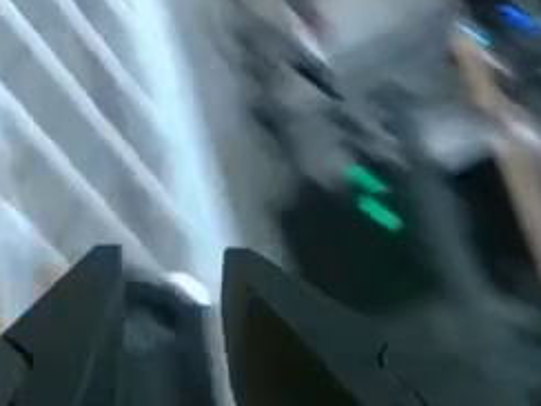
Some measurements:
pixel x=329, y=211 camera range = 9.3 feet.
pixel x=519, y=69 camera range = 10.9 feet.
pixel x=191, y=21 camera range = 9.1 feet.
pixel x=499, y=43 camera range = 10.9 feet.
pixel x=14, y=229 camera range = 0.7 feet.
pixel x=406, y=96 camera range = 10.0 feet.
